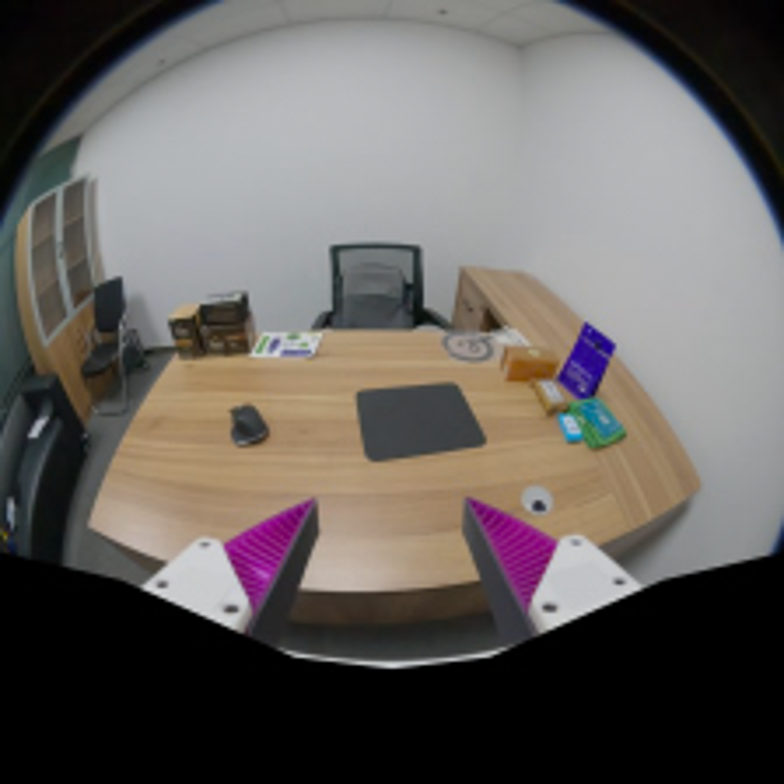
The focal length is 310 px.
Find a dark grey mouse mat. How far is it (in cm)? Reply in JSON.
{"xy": [418, 425], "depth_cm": 65.2}
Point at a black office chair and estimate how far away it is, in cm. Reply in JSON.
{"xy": [372, 285], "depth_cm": 124.2}
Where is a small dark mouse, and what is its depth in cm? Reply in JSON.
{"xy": [253, 425], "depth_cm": 57.8}
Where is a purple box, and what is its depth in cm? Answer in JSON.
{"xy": [586, 355], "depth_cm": 71.8}
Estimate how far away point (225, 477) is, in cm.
50.6
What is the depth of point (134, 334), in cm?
176.0
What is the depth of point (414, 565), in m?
0.420
